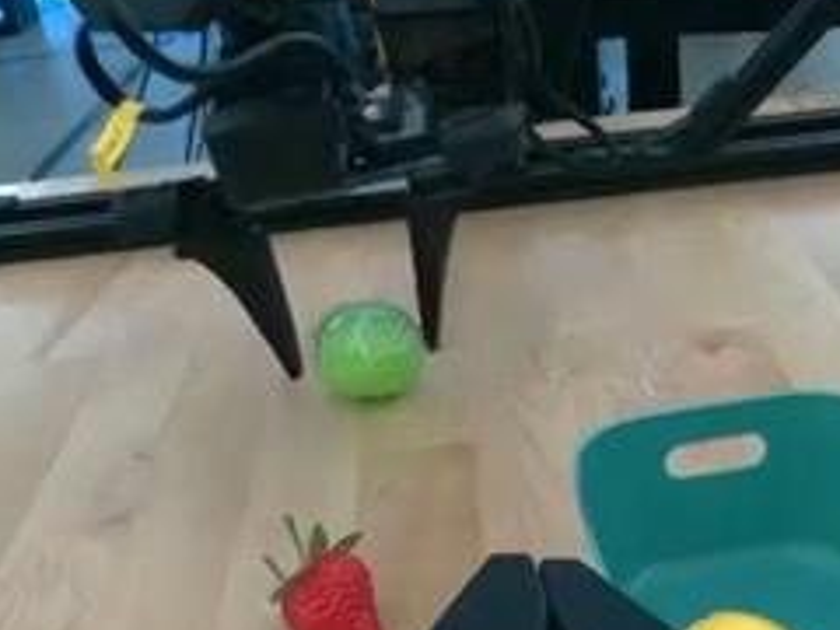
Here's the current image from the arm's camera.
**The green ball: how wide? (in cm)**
4.9

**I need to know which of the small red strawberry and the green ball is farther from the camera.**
green ball

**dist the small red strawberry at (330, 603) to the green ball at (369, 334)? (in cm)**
17.0

